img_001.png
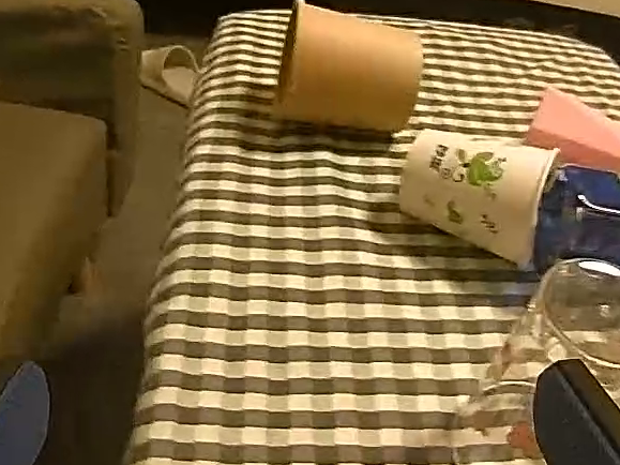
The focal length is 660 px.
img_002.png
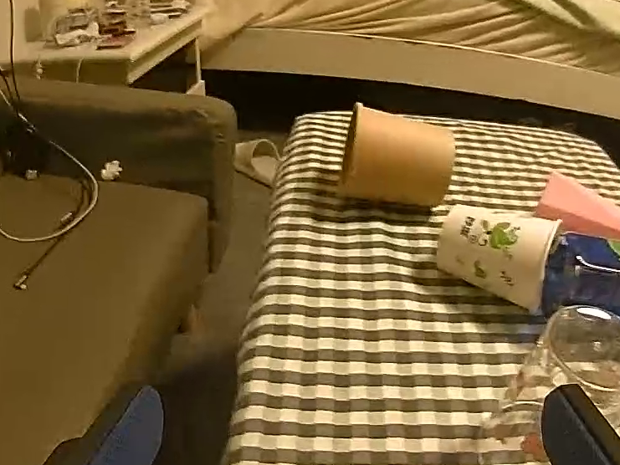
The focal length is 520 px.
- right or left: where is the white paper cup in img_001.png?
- right
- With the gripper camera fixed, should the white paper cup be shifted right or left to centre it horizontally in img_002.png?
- left
